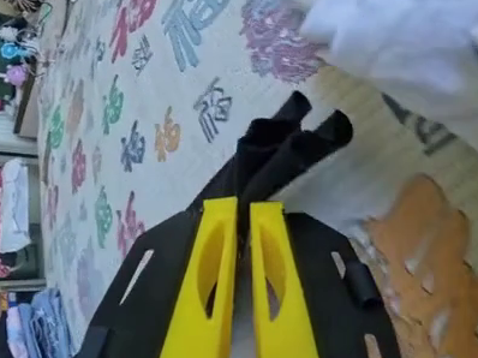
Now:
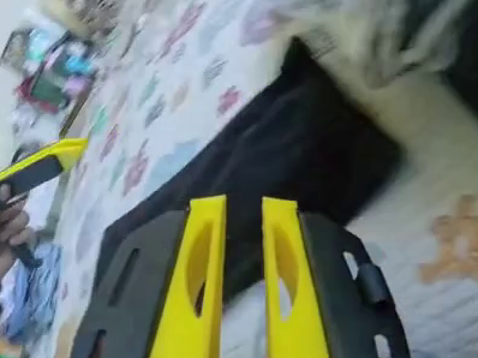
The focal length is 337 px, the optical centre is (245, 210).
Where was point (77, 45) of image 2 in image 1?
[7, 28]
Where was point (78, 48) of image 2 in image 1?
[9, 32]
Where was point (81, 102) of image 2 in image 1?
[27, 92]
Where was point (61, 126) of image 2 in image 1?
[14, 121]
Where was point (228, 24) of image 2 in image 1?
[225, 27]
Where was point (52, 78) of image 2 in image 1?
out of view
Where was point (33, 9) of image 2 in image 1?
out of view
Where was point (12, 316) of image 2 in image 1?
out of view
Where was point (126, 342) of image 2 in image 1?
on the gripper
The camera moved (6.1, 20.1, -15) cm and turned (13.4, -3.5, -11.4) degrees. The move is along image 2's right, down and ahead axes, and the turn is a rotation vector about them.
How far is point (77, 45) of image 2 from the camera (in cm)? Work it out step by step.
In image 1: (7, 28)
Lens distortion: too large to triangulate
Estimated depth ≈ 188.3 cm
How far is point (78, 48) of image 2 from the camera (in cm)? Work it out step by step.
In image 1: (9, 32)
Lens distortion: too large to triangulate
Estimated depth ≈ 187.7 cm
